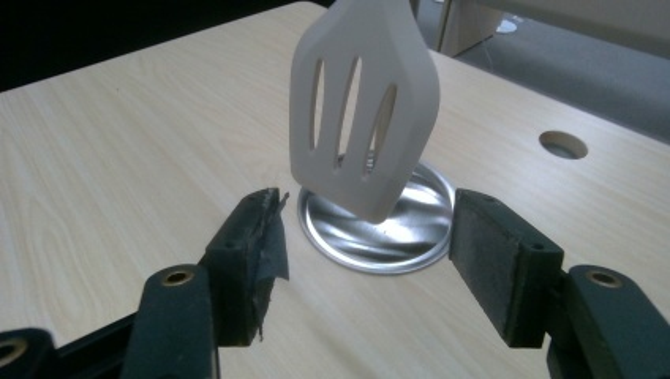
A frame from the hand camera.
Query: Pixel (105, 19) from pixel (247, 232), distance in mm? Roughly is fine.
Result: Around 759 millimetres, point to point.
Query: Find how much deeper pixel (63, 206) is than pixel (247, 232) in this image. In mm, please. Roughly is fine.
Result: Around 241 millimetres, I think.
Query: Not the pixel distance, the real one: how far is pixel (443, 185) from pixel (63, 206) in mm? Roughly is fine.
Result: I'd say 356 millimetres.
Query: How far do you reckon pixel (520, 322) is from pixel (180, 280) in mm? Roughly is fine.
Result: They're about 71 millimetres apart.
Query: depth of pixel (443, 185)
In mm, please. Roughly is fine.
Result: Looks like 326 millimetres.
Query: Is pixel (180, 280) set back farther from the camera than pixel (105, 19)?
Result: No
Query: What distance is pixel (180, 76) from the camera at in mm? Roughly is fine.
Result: I'd say 479 millimetres.
